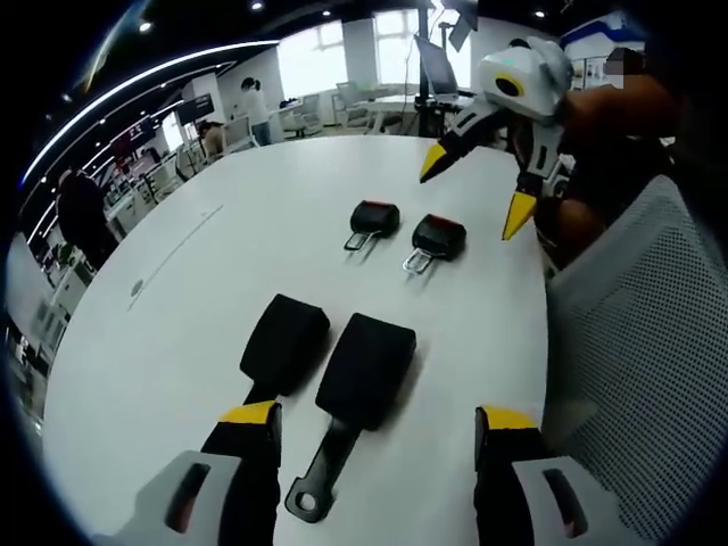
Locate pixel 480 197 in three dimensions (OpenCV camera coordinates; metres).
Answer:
(0.164, -0.140, 0.325)

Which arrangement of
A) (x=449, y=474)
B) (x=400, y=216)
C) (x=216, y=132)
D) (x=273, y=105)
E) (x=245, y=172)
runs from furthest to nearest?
1. (x=273, y=105)
2. (x=216, y=132)
3. (x=245, y=172)
4. (x=400, y=216)
5. (x=449, y=474)

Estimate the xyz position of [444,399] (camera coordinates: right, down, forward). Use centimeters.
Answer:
(5.2, 8.2, 16.0)

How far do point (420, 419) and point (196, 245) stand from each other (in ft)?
1.311

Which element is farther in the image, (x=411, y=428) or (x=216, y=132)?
(x=216, y=132)

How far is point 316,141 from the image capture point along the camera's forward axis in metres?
0.581

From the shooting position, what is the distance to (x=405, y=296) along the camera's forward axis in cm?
22.1

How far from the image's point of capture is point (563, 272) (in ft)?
0.690

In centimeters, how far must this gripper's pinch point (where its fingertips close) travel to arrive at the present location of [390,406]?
5.4

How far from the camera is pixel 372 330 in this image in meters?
0.168

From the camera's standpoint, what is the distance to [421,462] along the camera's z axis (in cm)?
13.3

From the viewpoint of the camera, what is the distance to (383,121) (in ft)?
6.443

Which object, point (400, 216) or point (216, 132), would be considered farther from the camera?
point (216, 132)

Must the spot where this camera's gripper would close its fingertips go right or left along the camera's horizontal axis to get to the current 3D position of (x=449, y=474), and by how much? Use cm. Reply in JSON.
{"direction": "right", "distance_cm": 4.9}

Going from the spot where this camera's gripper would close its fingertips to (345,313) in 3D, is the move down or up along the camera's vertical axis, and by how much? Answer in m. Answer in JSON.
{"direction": "up", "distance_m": 0.037}

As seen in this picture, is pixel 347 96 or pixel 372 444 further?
pixel 347 96

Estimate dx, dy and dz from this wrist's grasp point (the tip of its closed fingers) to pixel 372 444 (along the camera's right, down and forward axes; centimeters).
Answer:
(-0.4, 5.0, 2.9)

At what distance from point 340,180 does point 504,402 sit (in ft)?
1.287

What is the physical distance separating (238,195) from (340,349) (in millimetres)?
421

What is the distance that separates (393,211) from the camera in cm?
27.7

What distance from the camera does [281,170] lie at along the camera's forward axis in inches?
18.03

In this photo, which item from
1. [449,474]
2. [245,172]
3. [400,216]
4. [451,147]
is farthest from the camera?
[245,172]

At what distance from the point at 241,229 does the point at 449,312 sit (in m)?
0.313

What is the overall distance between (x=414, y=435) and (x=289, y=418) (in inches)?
3.70

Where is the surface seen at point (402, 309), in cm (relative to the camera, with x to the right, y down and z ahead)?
(2.5, 1.9, 21.3)

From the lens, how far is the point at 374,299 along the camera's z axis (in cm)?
22.2

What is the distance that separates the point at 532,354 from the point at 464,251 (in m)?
0.133
